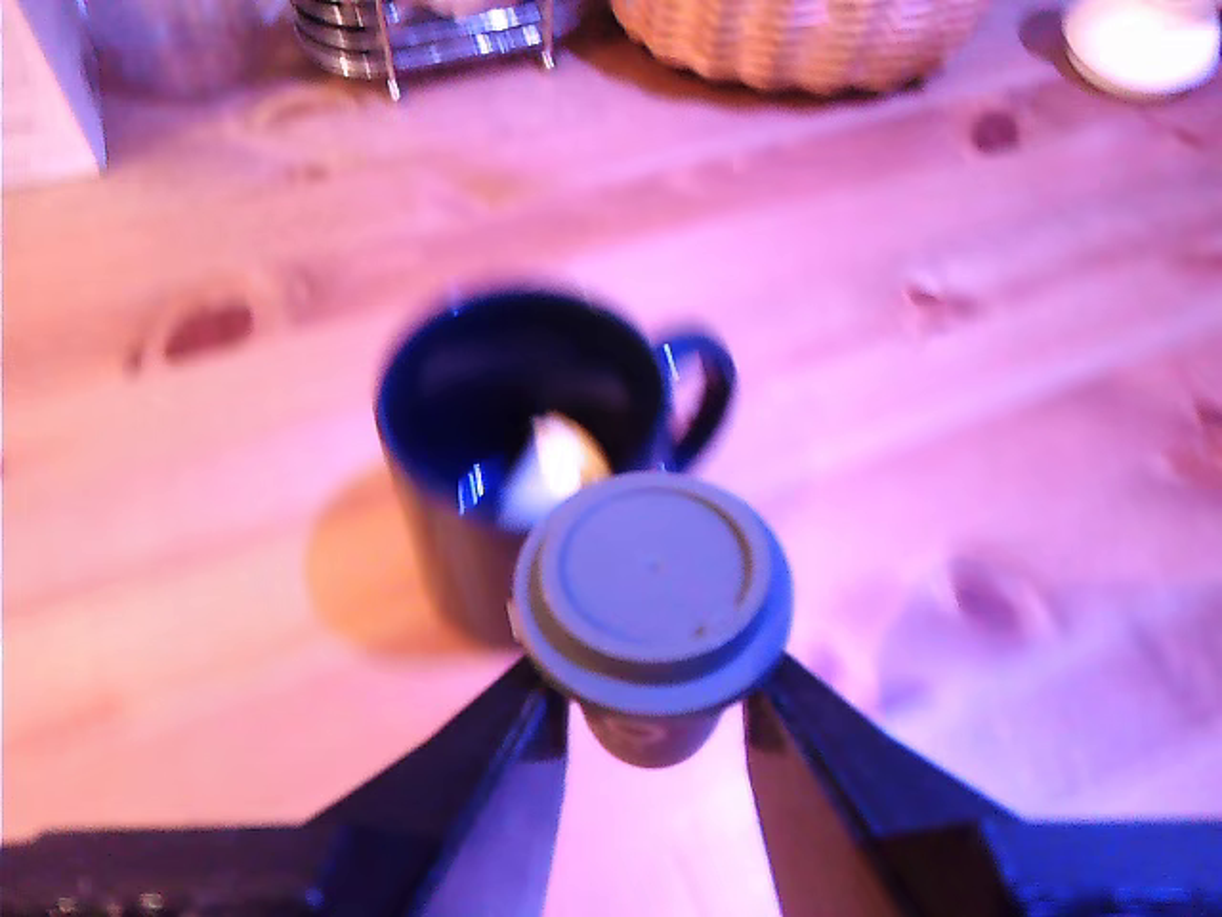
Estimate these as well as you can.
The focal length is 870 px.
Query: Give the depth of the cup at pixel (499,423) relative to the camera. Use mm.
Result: Approximately 304 millimeters
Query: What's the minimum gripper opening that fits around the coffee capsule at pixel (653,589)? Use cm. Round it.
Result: Approximately 4 centimeters
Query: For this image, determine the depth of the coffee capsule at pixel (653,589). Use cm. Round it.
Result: Approximately 11 centimeters
